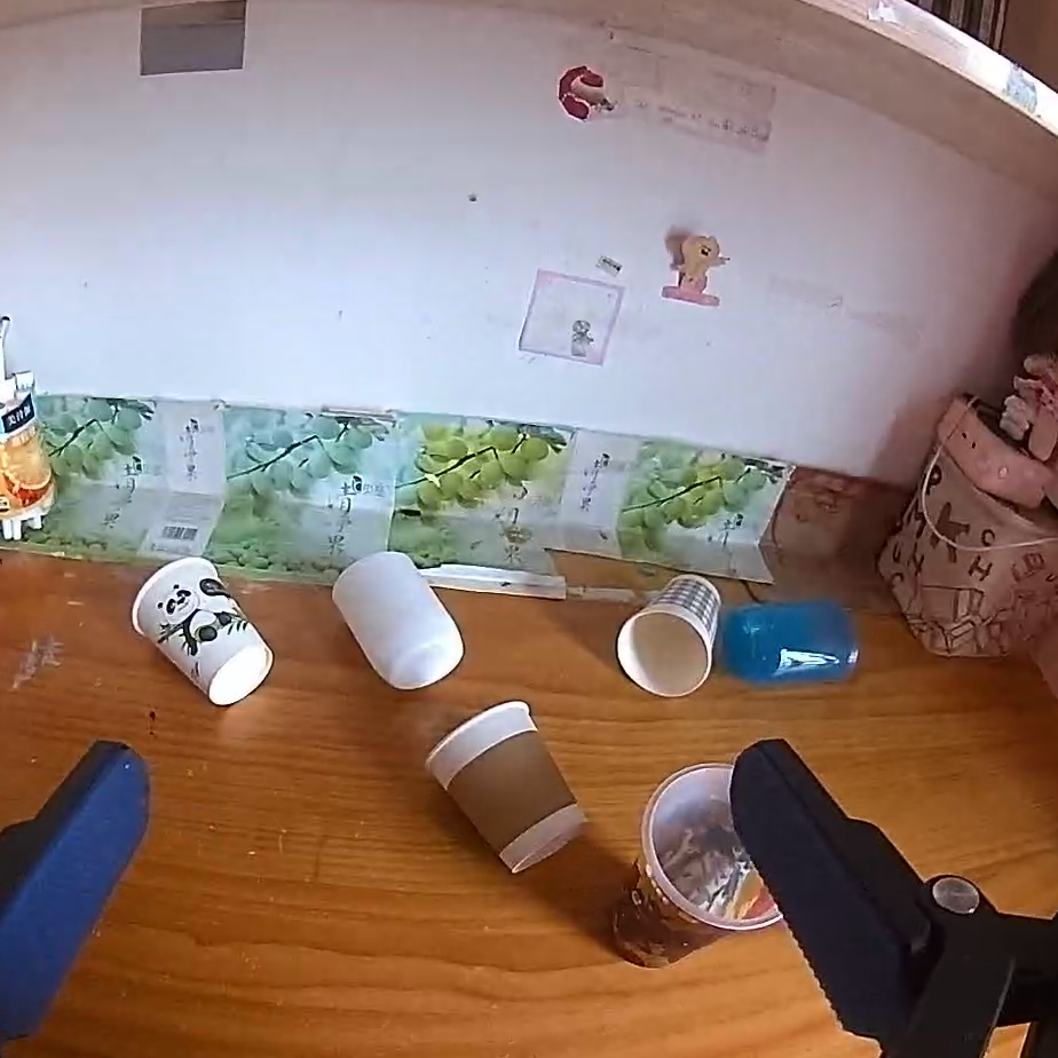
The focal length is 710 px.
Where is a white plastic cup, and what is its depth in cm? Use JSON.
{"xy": [396, 618], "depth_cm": 47.5}
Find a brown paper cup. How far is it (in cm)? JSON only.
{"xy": [507, 802], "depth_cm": 37.0}
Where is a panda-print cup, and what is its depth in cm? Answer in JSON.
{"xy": [200, 631], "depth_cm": 43.9}
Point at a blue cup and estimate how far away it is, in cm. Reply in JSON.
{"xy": [787, 644], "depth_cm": 49.9}
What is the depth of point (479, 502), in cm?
64.7
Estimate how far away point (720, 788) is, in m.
0.323
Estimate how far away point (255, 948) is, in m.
0.332
